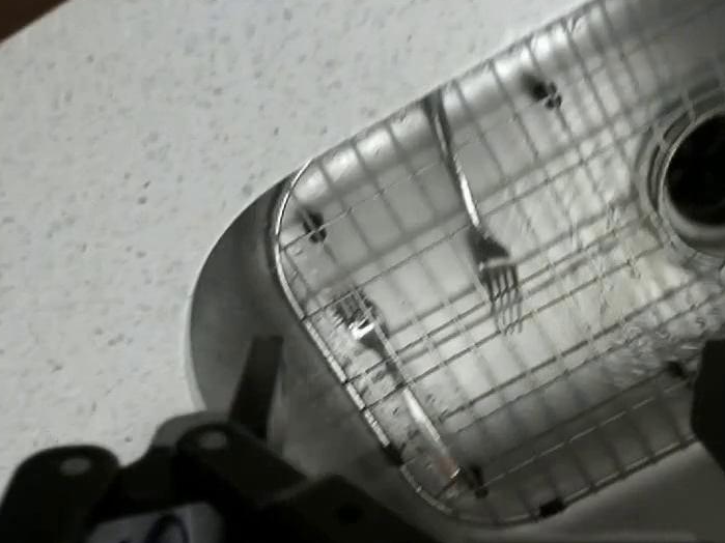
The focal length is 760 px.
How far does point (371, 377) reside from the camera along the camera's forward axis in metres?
0.591

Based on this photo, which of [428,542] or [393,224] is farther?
[393,224]

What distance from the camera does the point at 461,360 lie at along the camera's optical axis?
60.3cm

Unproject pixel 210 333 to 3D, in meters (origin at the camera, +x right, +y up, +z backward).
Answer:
(-0.078, -0.032, -0.388)

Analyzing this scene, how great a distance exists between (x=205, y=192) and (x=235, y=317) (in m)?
0.170

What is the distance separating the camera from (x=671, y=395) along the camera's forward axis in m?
0.622

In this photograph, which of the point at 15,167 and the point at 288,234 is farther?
the point at 288,234

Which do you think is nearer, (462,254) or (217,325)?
(217,325)

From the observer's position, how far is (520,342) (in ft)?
1.980

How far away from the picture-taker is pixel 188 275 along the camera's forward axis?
12.70 inches

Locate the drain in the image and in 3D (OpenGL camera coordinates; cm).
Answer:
(723, 168), at (27.6, 7.9, -59.2)

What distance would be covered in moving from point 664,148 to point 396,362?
0.839 feet

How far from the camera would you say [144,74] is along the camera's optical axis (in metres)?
0.298

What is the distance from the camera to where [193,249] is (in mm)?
319

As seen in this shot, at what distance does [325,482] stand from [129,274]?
0.798 feet

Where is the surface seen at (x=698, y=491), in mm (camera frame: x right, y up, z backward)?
(259, -171, -591)

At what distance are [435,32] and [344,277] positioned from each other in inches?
11.39

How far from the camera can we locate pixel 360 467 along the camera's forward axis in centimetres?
57.6
